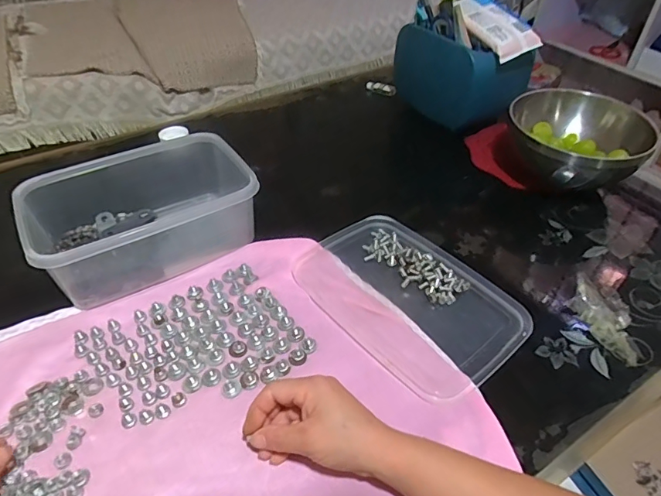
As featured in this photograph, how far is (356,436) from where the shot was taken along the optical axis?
1.148 ft

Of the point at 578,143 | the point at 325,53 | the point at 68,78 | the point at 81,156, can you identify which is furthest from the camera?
the point at 325,53

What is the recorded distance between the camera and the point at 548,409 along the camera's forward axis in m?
0.423

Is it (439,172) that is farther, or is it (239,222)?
(439,172)

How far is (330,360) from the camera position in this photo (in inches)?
18.01

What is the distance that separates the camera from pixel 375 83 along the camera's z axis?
0.886 metres

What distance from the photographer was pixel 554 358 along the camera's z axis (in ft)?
1.531

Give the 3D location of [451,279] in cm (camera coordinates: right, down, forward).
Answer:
(13.8, 3.6, 51.8)

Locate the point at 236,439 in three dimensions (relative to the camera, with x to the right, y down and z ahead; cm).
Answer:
(-8.2, 16.6, 40.0)

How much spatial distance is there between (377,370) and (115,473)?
0.792 ft

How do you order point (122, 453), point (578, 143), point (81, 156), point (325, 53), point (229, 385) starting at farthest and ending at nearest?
1. point (325, 53)
2. point (81, 156)
3. point (578, 143)
4. point (229, 385)
5. point (122, 453)

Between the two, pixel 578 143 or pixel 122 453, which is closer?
pixel 122 453

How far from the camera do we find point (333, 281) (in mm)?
529

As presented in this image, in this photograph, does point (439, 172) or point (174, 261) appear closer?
point (174, 261)

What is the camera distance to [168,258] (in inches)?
21.24

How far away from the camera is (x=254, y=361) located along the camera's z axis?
0.451m

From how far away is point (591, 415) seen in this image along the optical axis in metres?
0.422

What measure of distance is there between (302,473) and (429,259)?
275mm

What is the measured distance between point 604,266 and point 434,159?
0.303 meters

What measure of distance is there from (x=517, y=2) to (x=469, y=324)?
134.2cm

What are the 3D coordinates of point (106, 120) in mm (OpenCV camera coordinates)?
(-539, -307, 1117)

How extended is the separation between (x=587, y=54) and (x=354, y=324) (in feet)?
5.671

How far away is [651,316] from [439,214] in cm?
33.8
